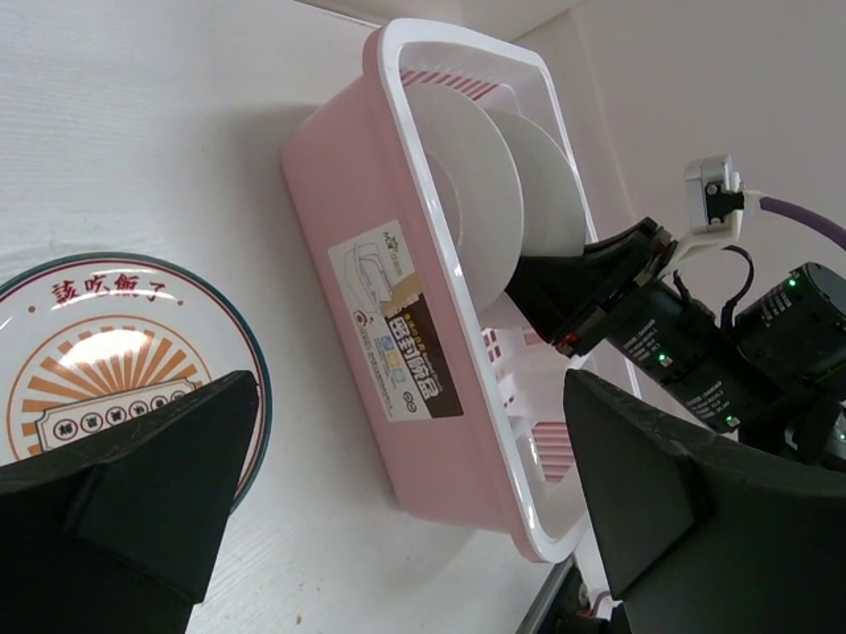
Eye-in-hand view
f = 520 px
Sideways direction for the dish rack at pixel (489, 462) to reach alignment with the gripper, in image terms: left.
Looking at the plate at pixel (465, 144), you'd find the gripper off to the left in this shot.
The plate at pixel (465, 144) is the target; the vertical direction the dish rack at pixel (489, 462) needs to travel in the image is up.
